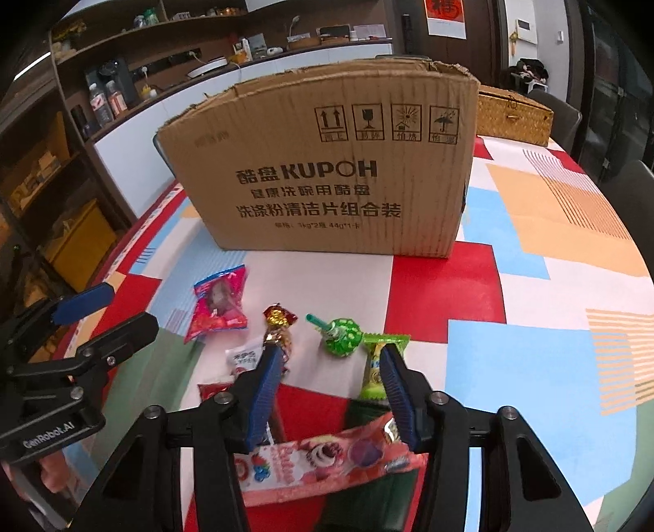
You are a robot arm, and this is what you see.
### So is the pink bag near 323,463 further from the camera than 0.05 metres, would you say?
Yes

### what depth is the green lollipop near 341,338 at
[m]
0.156 metres

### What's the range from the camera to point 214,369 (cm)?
17.5 centimetres

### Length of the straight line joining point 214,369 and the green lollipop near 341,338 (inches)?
4.2 inches

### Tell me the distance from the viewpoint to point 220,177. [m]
0.172 metres

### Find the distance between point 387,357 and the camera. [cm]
10.8 centimetres

